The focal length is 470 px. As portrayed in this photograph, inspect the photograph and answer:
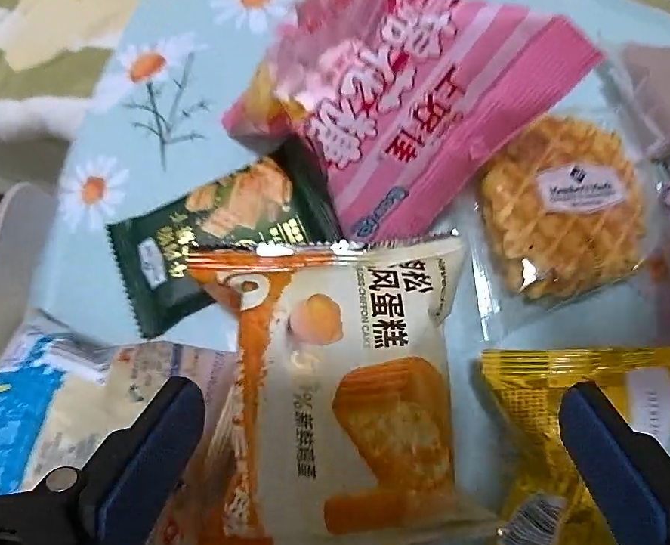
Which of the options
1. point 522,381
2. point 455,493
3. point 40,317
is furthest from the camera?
point 40,317

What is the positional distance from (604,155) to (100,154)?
0.24 meters

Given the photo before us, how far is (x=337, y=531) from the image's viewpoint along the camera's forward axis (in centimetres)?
13.0

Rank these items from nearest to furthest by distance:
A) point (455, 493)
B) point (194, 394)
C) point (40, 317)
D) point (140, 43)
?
point (194, 394)
point (455, 493)
point (40, 317)
point (140, 43)

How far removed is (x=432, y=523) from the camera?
5.22 inches

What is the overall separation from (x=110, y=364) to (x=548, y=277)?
16.5 centimetres

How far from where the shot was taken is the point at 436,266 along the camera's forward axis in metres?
0.16

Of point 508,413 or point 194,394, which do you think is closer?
point 194,394

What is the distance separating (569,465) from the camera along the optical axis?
0.440 feet

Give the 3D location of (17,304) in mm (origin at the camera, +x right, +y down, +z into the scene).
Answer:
(-148, 16, 179)

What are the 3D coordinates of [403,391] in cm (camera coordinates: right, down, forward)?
(2.0, 3.6, 13.7)

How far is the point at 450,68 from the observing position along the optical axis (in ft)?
0.45

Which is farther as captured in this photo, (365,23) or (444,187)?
(444,187)

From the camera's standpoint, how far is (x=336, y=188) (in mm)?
163

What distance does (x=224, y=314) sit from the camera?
0.633 ft

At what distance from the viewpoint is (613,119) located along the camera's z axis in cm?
21.3

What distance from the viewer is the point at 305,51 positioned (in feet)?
0.48

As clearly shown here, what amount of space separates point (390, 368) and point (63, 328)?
0.15m

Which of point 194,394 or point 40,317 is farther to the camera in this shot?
point 40,317

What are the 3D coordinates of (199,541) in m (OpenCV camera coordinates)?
(-0.048, 0.090, 0.133)

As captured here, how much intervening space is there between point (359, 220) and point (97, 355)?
10.5 centimetres

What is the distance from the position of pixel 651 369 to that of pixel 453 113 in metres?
0.12

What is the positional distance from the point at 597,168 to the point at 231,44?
19.4cm
